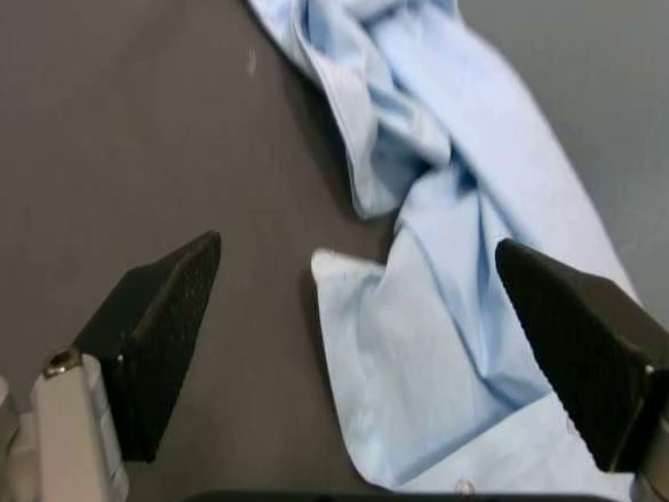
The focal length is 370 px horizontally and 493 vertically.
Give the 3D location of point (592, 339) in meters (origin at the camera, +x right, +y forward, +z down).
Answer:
(0.062, 0.089, 0.016)

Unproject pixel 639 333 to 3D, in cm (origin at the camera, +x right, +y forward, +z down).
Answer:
(6.8, 8.3, 1.4)

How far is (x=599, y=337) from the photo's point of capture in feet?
0.29

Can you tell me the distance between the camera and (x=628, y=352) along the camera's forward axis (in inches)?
3.15

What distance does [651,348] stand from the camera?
0.260ft

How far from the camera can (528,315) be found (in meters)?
0.11

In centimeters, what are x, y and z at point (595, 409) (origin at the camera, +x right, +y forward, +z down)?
(6.3, 9.0, 2.9)

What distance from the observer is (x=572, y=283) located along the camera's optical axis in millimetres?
98

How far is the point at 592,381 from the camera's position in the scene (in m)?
0.09

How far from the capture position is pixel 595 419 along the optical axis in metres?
0.09

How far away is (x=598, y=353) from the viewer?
0.09 meters

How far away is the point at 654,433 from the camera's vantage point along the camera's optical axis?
0.08 meters
